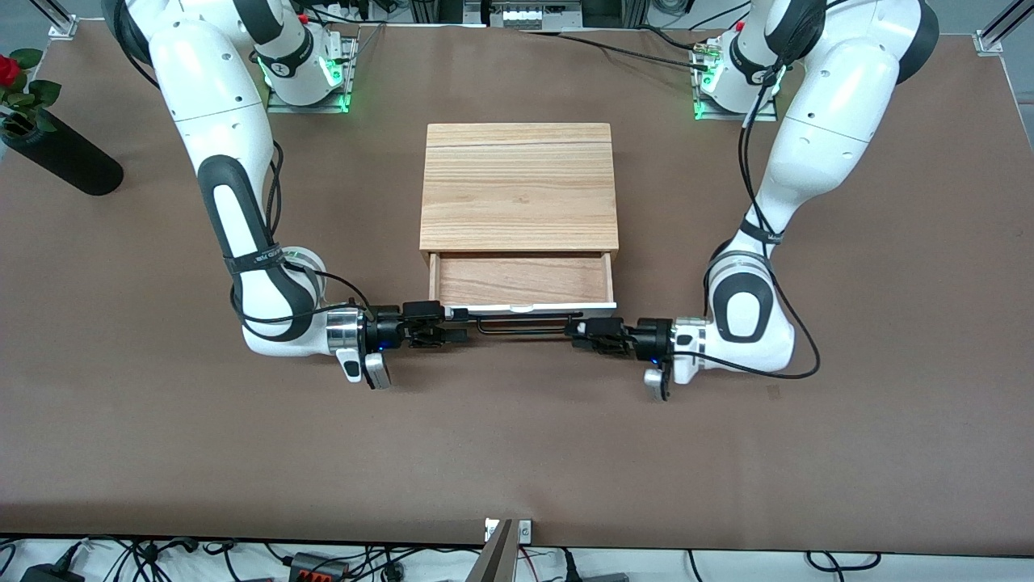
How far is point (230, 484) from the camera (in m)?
0.992
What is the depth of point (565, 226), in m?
0.930
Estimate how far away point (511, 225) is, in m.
0.931
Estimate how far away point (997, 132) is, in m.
1.246
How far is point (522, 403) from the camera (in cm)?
104.2
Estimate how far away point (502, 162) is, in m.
0.970
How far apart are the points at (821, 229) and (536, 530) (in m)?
0.878
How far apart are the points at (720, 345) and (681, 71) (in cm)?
78.8
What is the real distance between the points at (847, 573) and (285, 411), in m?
1.088
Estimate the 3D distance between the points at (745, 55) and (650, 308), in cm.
58.2
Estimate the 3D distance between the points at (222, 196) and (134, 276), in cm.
65.1
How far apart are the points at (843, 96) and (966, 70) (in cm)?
101.9
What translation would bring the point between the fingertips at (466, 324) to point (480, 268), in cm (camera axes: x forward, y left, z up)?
8.6, -1.8, 10.0
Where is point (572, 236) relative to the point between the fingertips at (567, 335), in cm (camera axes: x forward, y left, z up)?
-2.0, -0.7, 17.6
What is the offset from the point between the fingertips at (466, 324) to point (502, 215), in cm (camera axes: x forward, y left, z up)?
2.6, -6.2, 19.2
